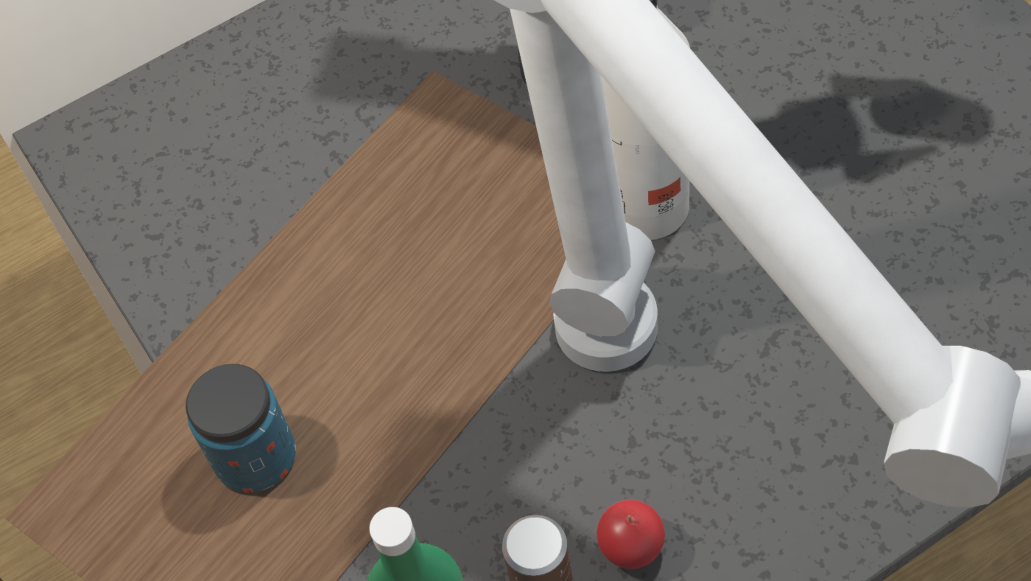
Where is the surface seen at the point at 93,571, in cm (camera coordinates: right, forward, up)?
(-38.9, 142.9, -25.9)

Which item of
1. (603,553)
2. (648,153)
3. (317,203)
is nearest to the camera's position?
(603,553)

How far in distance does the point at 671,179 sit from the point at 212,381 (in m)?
0.476

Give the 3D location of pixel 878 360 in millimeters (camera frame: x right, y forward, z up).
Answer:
(243, 1041, -47)

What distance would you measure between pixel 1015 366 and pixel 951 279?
0.359 ft

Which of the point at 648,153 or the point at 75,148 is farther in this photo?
the point at 75,148

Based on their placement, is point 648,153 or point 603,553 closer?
point 603,553

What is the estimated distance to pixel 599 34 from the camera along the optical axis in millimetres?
1063

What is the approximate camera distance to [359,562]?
1.411m

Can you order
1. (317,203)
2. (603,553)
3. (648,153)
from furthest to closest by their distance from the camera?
(317,203), (648,153), (603,553)

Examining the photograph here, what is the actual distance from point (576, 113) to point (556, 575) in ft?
1.228

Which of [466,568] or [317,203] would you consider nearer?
[466,568]

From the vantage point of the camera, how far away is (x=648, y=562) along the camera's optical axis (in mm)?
1360

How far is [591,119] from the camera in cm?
122.5

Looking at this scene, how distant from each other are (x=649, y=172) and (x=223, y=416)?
45.9cm

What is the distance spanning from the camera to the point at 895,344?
3.403 ft

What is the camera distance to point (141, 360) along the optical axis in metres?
2.148

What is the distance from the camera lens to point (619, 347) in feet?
4.814

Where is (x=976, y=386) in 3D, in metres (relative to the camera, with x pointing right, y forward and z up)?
(0.308, 1.034, -0.064)

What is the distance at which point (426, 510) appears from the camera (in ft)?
4.703

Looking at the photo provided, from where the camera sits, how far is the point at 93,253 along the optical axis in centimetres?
162.9

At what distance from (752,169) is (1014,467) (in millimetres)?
520

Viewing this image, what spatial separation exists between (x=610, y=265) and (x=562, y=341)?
0.136 m
